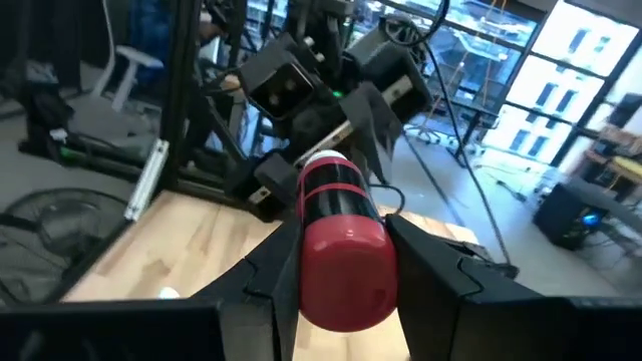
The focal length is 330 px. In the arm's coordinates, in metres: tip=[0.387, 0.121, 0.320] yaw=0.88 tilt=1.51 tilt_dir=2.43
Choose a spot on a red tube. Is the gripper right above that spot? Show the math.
Red tube: pixel (341, 241)
Spot straight below the gripper: (351, 233)
Gap right in the picture ≈ -0.007 m
Gap up in the picture ≈ -0.020 m
Picture right, in the arm's axes = (cos(yaw), sin(yaw)) = (cos(0.88), sin(0.88)) = (0.637, 0.771)
Picture up, in the arm's axes = (-sin(yaw), cos(yaw)) = (-0.771, 0.637)
Move = gap right · picture right + gap up · picture up = -0.007 · (0.637, 0.771) + (-0.020) · (-0.771, 0.637) = (0.011, -0.018) m
Goal = tip + move = (0.387, 0.121) + (0.011, -0.018) = (0.398, 0.103) m
Length of the move = √(0.011² + (-0.018)²) = 0.021 m
Lined up (within 0.02 m)? 0.021 ≥ 0.02, so no
